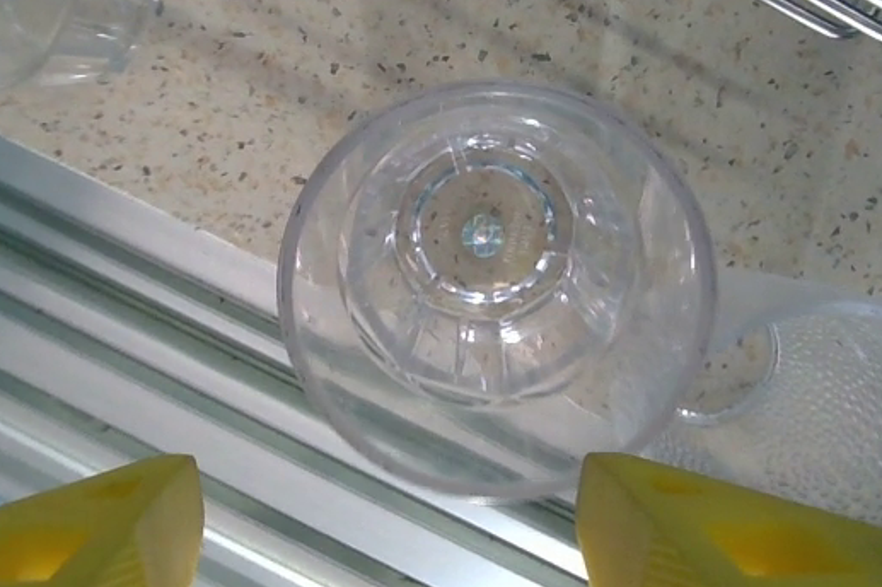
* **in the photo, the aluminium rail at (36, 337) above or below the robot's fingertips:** above
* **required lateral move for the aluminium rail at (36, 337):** left
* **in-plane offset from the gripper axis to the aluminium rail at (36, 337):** left: 0.128 m / down: 0.067 m
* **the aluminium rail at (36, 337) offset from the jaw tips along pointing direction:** 0.134 m
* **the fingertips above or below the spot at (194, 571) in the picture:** above
